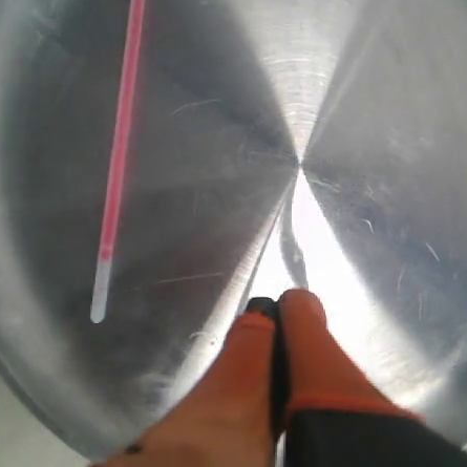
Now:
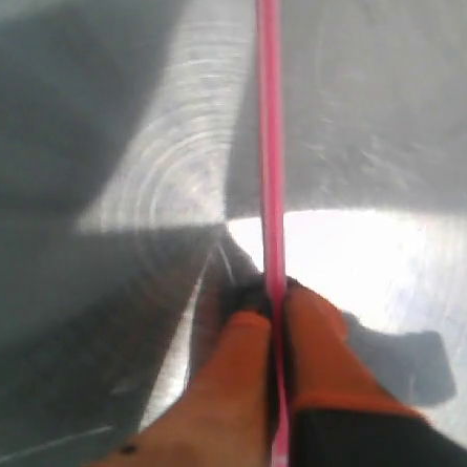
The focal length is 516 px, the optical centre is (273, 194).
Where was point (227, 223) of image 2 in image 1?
[302, 177]
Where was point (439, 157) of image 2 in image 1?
[425, 158]
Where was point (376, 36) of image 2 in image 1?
[395, 85]
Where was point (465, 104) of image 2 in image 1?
[443, 129]
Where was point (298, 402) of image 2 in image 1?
on the gripper
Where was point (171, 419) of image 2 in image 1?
on the gripper
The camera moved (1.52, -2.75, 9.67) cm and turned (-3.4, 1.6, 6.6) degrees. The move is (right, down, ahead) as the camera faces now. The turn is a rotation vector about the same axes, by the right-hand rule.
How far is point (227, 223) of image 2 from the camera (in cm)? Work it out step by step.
Match in image 1: (302, 177)
Lens distortion: small
Without the rotation = (302, 177) rotated by (3.4, -1.6, -6.6) degrees = (284, 144)
Shift in y = 144 − 223 = -79 px
Pixels from centre = 144 − 194 = -50 px
Depth = (focal length × move down − pixels from centre × move ahead) ÷ shift = (516 × (-2.75) − (-50) × 9.67) ÷ (-79) = (-1419 − (-483.5)) ÷ (-79) = -935.5 ÷ (-79) = 11.8 cm
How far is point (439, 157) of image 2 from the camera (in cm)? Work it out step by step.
Match in image 1: (425, 158)
Lens distortion: small
Without the rotation = (425, 158) rotated by (3.4, -1.6, -6.6) degrees = (404, 111)
Shift in y = 111 − 157 = -46 px
Pixels from centre = 111 − 194 = -83 px
Depth = (focal length × move down − pixels from centre × move ahead) ÷ shift = (516 × (-2.75) − (-83) × 9.67) ÷ (-46) = (-1419 − (-802.61)) ÷ (-46) = -616.39 ÷ (-46) = 13.4 cm
